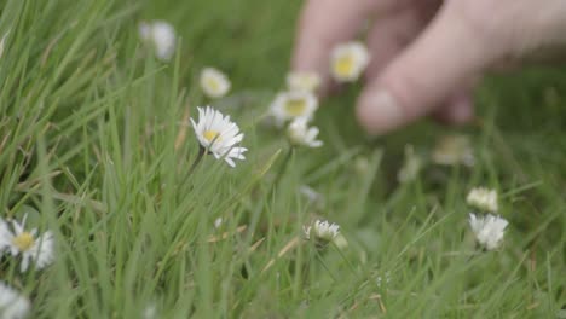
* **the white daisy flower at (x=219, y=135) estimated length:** 21 millimetres
